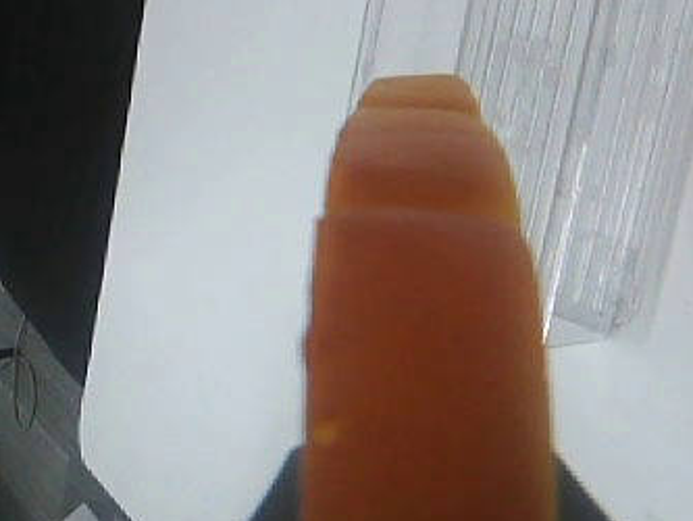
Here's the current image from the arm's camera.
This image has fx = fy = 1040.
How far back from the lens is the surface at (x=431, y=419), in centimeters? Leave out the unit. 7.5
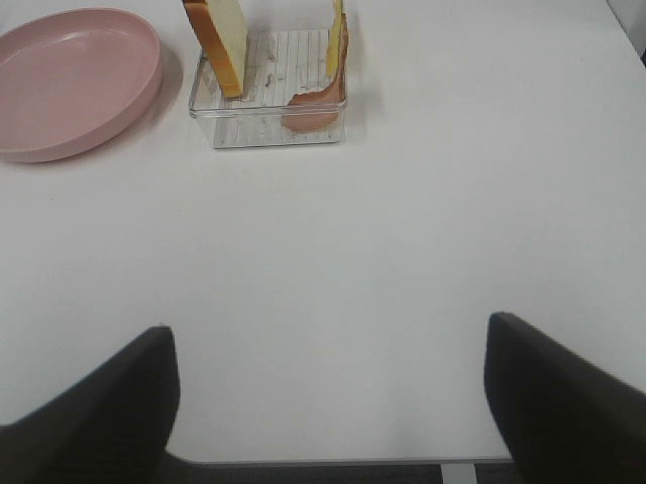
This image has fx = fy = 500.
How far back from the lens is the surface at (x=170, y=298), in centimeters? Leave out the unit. 37.0
